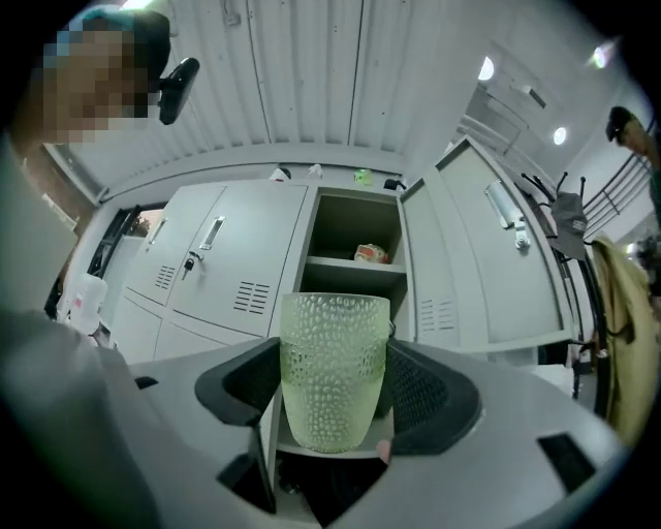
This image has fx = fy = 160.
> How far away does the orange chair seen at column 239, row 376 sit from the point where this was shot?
No orange chair in view, so I can't say.
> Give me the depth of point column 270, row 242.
13.9 inches
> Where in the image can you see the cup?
column 334, row 358
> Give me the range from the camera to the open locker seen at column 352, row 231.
23.2 inches
